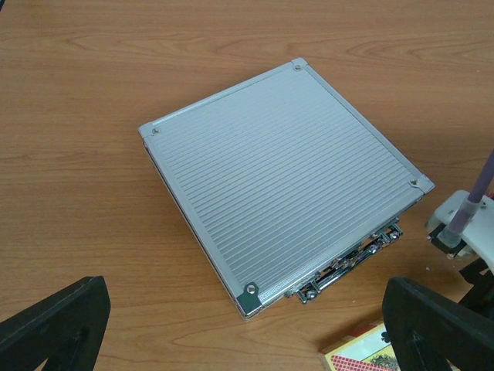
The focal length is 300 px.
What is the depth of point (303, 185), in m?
0.27
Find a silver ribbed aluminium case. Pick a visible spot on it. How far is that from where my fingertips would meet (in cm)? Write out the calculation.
Where the fingertips would meet: at (246, 295), depth: about 9.5 cm
Silver ribbed aluminium case: at (280, 178), depth: about 26.8 cm
Ahead = object depth - fingertip depth = 26.8 - 9.5 = 17.3 cm
Right of the fingertips: about 3.2 cm
Down from the fingertips: about -4.2 cm
Straight-line distance = sqrt(ahead^2 + right^2 + down^2) = sqrt(17.3^2 + 3.2^2 + (-4.2)^2) = 18.1 cm
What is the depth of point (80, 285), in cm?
8.3
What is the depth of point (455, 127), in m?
0.41
